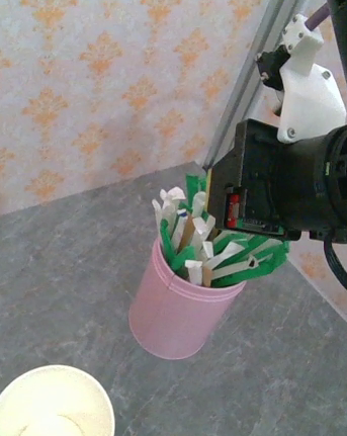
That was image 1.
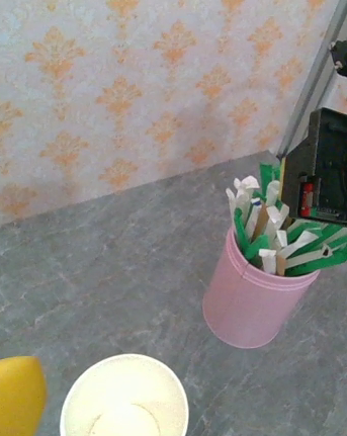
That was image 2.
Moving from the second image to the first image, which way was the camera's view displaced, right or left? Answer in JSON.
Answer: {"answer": "right"}
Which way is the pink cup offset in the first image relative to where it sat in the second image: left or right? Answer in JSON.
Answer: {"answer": "left"}
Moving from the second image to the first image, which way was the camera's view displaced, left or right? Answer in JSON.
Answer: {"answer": "right"}
